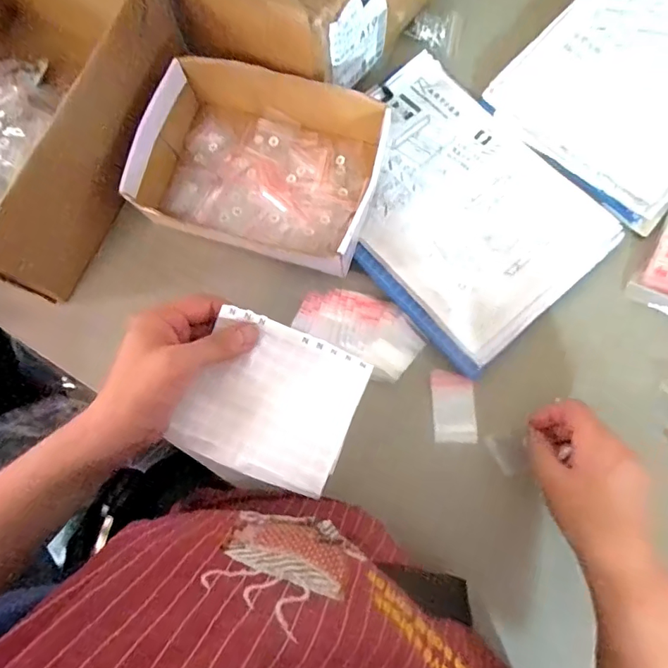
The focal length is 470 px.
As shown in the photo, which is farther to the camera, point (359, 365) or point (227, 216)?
point (227, 216)

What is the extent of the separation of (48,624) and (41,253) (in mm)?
348

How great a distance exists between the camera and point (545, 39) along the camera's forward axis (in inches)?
21.01

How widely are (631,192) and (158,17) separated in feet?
1.658

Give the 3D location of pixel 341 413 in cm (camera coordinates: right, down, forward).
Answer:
(0.5, 5.8, 34.6)

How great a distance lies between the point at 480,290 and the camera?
1.544 ft

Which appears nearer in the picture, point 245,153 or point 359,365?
point 359,365

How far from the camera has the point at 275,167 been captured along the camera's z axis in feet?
1.621

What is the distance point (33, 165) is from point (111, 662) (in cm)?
38.2

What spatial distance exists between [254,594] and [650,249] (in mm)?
491

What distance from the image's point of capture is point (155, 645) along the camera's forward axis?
0.646 ft

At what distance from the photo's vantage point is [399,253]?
482mm

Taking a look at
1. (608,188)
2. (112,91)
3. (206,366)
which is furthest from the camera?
(608,188)

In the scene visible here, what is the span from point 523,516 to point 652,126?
1.402 feet

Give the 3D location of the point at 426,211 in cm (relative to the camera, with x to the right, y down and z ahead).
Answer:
(9.7, -12.9, 49.8)

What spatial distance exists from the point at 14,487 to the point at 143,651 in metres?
0.176

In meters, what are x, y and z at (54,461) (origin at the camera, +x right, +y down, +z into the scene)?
(-0.183, 0.083, 0.309)

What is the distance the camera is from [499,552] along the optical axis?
17.98 inches

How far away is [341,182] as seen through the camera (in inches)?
19.20

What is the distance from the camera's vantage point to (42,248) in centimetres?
43.7

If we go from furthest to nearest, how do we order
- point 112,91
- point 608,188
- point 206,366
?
point 608,188
point 112,91
point 206,366

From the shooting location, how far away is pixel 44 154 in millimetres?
403
